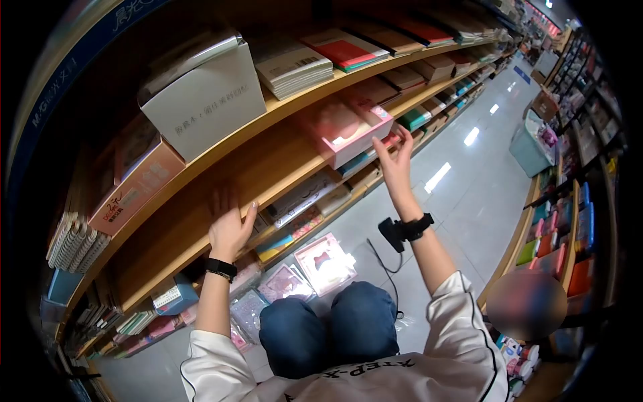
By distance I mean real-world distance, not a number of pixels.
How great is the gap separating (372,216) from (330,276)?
0.35 meters

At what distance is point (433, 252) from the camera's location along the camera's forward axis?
30.5 centimetres

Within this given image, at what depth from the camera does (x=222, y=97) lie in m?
0.18

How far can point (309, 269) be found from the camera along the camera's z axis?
0.74 meters

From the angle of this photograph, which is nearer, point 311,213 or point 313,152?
point 313,152

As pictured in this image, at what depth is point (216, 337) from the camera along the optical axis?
0.784ft

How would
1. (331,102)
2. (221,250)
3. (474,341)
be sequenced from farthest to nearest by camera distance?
(331,102) > (221,250) > (474,341)

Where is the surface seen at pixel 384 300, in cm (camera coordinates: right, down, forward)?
(15.6, 23.8, 41.6)

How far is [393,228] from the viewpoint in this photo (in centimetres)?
36.9

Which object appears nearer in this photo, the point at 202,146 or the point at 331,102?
the point at 202,146

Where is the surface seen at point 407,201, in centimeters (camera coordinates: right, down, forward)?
(15.3, 0.7, 32.8)

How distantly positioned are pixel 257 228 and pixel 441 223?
0.84m

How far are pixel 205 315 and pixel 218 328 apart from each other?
0.100 feet

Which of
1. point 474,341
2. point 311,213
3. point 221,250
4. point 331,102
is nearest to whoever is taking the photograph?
point 474,341

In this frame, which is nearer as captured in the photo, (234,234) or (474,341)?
(474,341)

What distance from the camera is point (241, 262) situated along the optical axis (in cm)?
70.1

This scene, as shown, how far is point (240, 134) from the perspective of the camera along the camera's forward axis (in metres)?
0.23

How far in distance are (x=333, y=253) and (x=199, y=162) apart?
621 millimetres

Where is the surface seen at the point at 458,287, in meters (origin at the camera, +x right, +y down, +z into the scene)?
(0.240, 0.154, 0.263)

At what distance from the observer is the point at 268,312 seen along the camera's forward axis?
19.36 inches

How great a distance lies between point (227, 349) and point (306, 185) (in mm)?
462

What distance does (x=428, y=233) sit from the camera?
12.31 inches

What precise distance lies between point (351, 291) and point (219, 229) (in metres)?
0.32
